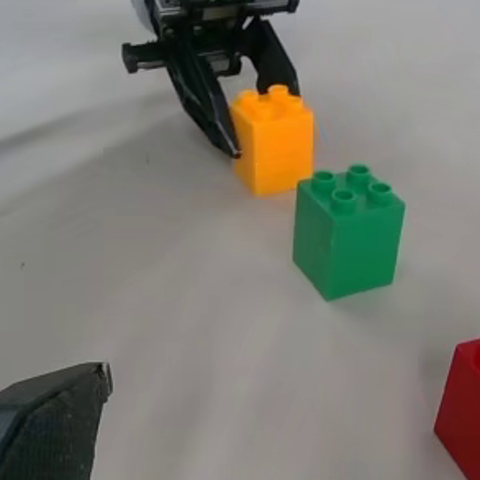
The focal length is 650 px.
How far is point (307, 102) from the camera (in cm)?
40.8
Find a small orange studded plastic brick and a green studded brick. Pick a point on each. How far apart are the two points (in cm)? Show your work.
Small orange studded plastic brick: at (274, 122), depth ≈ 29.8 cm
Green studded brick: at (348, 212), depth ≈ 23.9 cm
Gap in the image plane ≈ 6.0 cm
Depth gap = 29.8 - 23.9 = 5.9 cm
Total distance = √(gap in the image plane² + depth gap²) = √(6.0² + 5.9²) = 8.4 cm
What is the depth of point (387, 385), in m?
0.223
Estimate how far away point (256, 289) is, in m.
0.260
